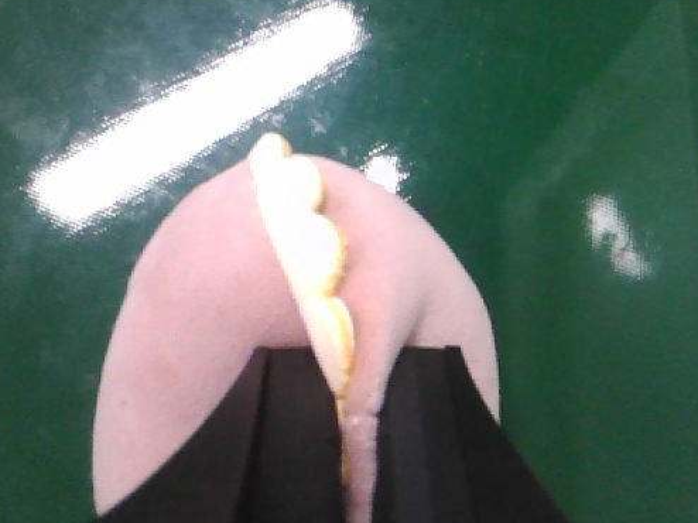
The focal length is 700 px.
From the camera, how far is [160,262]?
0.14m

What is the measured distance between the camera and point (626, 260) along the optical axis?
0.630ft

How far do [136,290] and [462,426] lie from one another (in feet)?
0.27

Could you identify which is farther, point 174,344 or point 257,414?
point 174,344

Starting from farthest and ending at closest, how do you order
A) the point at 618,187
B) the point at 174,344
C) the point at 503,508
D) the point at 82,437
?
the point at 618,187, the point at 82,437, the point at 174,344, the point at 503,508

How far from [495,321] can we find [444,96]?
6.7 cm

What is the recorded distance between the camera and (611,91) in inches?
8.08

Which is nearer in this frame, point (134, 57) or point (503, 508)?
point (503, 508)

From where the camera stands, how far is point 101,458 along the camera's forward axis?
0.495 ft

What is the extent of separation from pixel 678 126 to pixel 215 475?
0.18m

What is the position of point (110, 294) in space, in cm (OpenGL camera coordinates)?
(-6.3, -0.9, -18.6)

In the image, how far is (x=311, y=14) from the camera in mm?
209

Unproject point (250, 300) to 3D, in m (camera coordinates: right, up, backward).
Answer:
(-0.017, -0.007, -0.122)

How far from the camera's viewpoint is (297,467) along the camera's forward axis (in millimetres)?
89

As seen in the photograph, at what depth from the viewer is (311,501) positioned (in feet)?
0.28

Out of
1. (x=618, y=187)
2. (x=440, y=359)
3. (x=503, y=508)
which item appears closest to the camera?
(x=503, y=508)

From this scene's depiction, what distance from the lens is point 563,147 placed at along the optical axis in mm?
200

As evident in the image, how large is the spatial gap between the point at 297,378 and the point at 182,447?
0.93 inches

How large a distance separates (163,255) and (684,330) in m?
0.14

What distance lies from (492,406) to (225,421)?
3.95 inches

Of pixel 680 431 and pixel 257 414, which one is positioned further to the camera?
pixel 680 431

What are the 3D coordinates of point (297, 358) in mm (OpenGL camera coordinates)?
(-8, -15, -112)

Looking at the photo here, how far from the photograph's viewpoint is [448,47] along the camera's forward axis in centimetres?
20.7
